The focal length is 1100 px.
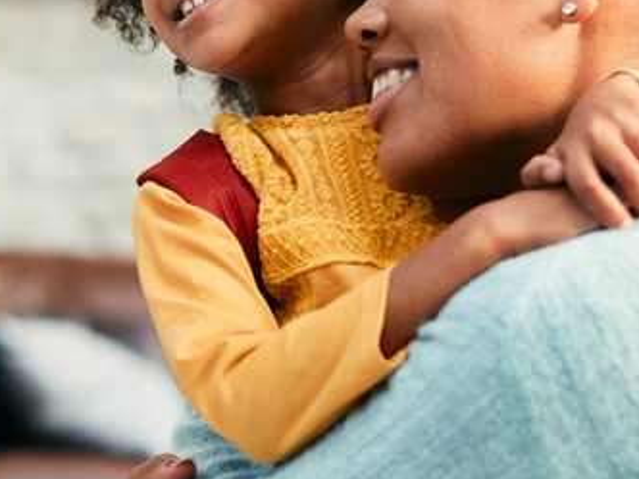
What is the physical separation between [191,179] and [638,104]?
1.30 ft

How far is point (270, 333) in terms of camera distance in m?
0.80

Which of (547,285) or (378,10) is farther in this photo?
(378,10)

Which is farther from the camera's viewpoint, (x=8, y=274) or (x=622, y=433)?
(x=8, y=274)

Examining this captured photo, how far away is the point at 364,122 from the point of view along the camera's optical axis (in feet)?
3.36

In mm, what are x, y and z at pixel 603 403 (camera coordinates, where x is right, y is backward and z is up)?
(145, -592, -84)

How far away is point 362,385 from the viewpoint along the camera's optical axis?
2.16ft

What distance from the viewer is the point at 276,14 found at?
3.40ft

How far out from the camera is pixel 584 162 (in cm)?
65

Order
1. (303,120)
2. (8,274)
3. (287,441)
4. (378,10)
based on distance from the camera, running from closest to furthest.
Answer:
(287,441), (378,10), (303,120), (8,274)

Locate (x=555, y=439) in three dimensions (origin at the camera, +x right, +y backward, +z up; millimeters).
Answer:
(121, -594, -103)

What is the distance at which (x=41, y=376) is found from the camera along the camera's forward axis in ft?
10.3

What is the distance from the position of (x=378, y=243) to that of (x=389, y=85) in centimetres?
15

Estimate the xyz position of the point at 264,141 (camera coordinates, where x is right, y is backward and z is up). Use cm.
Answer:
(-5, -103, 9)

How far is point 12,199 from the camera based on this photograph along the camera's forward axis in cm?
436

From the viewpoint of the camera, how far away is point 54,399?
314 cm

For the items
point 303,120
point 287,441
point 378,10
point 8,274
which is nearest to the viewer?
point 287,441

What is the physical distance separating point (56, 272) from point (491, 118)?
3.18 metres

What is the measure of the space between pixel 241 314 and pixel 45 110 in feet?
12.4

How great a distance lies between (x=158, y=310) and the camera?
0.87 m

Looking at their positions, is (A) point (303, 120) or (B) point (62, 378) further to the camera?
(B) point (62, 378)

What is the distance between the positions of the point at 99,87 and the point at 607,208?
4001 millimetres

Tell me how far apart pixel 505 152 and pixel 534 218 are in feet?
0.53
